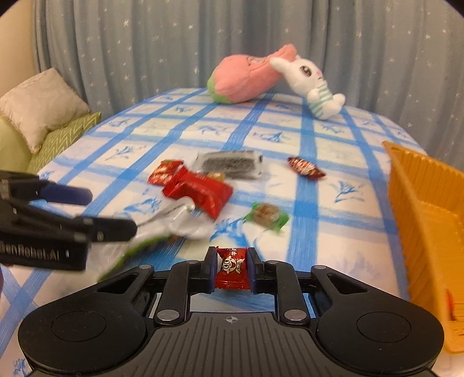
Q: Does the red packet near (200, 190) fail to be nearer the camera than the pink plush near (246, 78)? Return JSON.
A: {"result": "no"}
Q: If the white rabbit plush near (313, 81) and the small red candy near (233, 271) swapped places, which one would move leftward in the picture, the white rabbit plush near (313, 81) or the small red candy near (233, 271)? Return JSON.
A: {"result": "the white rabbit plush"}
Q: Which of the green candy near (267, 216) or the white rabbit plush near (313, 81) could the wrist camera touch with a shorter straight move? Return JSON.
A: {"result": "the green candy"}
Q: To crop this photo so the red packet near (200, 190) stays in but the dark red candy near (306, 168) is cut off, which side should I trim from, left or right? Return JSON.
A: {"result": "right"}
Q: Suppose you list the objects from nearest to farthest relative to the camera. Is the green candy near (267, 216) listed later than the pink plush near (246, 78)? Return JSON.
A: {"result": "no"}
